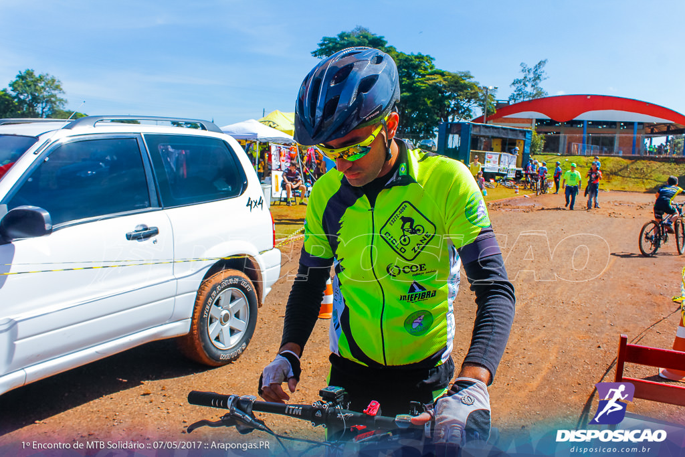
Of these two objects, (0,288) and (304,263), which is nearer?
(304,263)

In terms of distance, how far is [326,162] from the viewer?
10.5 m

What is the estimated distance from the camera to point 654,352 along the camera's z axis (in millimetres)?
2666

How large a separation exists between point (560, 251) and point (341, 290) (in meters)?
10.1

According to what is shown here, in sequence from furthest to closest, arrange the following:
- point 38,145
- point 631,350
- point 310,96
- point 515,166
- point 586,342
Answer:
1. point 515,166
2. point 586,342
3. point 38,145
4. point 631,350
5. point 310,96

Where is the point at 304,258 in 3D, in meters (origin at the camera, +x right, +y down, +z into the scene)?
(-0.16, 0.13, 2.00)

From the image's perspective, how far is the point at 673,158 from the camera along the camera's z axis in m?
39.9

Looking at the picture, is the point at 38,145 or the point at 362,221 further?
the point at 38,145

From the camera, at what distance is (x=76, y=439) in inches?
126

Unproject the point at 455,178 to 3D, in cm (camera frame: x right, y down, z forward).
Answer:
(40, -18, 169)

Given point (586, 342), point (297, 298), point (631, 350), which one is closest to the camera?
point (297, 298)

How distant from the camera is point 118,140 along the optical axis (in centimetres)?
390

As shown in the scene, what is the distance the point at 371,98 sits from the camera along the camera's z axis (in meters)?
1.61

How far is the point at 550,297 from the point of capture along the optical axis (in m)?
7.11

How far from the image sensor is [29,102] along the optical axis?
5572 cm

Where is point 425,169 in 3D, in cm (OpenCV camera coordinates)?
(31, -22, 178)

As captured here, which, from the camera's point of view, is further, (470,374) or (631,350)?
(631,350)

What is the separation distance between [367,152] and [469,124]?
110 feet

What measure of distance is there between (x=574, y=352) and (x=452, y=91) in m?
48.2

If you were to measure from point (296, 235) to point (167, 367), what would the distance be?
250 inches

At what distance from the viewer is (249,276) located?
15.7 ft

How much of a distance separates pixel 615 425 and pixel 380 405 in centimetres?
81

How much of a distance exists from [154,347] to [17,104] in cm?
6346
